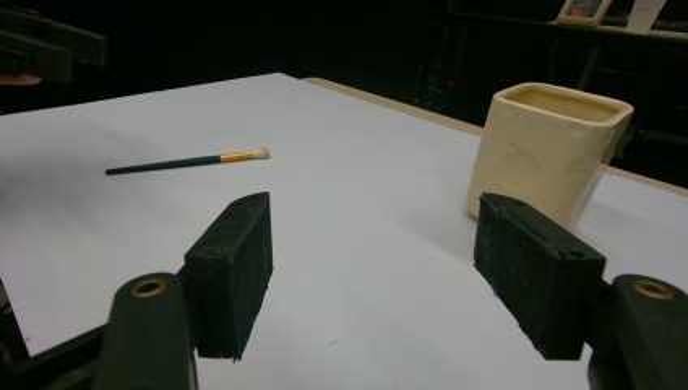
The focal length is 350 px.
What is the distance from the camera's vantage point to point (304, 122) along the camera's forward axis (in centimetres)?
49.5

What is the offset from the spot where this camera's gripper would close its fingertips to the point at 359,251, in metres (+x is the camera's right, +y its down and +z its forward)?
(0.004, 0.035, 0.160)

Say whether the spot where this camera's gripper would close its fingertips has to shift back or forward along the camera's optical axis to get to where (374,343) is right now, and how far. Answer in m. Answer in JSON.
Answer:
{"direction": "forward", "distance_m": 0.091}

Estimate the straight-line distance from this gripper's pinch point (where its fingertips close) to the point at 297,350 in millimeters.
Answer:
121

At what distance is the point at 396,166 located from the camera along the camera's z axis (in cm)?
39.8

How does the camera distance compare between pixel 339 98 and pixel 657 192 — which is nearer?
pixel 657 192

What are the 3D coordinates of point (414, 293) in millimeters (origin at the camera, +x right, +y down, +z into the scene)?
(49, 66, 238)

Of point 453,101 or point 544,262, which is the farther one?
point 453,101

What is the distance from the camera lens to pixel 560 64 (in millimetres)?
1669

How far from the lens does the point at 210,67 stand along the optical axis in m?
1.322

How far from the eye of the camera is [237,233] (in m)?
0.076

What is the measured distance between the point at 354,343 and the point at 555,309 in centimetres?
15.1

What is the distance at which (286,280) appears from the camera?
0.242m

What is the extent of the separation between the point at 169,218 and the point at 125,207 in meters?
0.045

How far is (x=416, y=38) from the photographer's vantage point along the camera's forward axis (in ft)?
5.211

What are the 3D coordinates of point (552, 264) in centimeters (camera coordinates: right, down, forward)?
(4.2, 1.4, 7.0)

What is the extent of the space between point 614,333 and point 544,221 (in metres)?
0.028

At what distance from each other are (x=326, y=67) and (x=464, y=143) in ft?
4.312

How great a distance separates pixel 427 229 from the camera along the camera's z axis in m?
0.300

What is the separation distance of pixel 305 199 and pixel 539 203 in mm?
192

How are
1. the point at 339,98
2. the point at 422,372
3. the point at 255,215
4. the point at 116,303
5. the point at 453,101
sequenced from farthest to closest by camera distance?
the point at 453,101 → the point at 339,98 → the point at 422,372 → the point at 255,215 → the point at 116,303

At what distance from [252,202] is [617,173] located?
533mm

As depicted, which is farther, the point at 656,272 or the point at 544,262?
the point at 656,272

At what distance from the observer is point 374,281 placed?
24.5 centimetres

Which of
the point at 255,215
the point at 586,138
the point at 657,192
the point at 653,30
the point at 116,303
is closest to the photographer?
the point at 116,303

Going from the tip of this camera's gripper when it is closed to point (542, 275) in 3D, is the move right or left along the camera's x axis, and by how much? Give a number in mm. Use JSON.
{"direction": "right", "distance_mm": 33}

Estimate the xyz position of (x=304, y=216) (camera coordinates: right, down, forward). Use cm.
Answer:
(-3.3, 1.9, 30.5)
